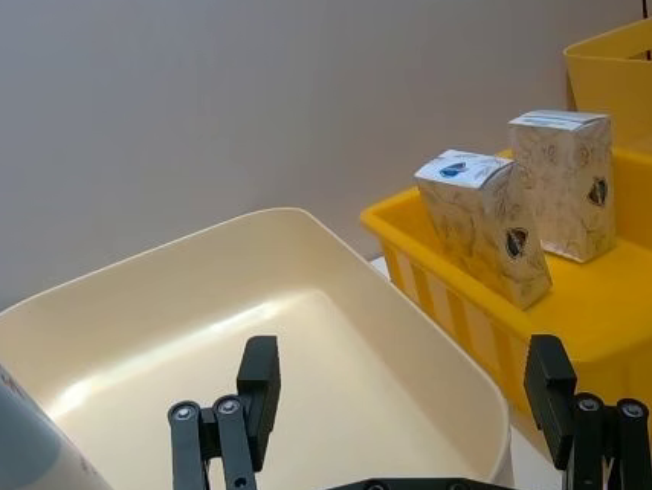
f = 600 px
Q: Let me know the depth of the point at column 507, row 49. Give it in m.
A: I'd say 0.509 m.
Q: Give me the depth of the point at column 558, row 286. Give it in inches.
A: I'd say 15.6 in.
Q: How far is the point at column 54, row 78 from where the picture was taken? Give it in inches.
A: That's 16.3 in.
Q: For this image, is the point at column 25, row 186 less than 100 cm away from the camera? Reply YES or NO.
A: YES
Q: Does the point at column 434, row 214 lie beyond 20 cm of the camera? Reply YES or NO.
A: YES
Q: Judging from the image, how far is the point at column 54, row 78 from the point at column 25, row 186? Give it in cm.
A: Best guess: 7.7 cm.
